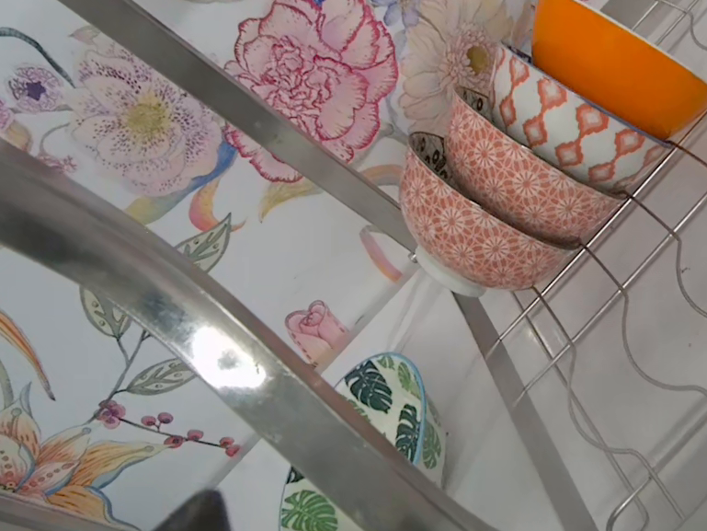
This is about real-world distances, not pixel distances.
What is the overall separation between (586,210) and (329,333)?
1.230ft

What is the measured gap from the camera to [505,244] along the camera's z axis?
0.30 metres

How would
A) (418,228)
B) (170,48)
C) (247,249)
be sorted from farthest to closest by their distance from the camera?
1. (247,249)
2. (170,48)
3. (418,228)

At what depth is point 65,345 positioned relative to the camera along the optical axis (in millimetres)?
618

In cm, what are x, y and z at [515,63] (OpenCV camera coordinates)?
(8.0, -9.5, 29.5)

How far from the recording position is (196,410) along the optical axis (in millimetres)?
668

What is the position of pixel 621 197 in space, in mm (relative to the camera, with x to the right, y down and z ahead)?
(138, -32, 300)

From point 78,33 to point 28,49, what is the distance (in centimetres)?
3.3

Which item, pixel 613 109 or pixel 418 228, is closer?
pixel 613 109

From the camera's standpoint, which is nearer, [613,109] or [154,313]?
[154,313]

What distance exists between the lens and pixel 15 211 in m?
0.18

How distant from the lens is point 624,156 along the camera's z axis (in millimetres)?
280

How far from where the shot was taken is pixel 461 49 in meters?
0.51

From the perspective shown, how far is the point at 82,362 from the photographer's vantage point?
2.059ft

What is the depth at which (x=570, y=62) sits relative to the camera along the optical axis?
0.28m

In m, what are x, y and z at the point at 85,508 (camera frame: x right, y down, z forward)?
(-0.230, 0.204, 0.710)

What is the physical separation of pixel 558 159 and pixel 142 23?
21.7cm

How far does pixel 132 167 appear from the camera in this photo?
1.795 feet

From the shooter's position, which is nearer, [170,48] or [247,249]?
[170,48]

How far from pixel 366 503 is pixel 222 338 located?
0.06 metres

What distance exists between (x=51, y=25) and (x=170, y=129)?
9.7cm

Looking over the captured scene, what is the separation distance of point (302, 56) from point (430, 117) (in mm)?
113

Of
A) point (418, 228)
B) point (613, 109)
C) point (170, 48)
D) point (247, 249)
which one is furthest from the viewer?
point (247, 249)
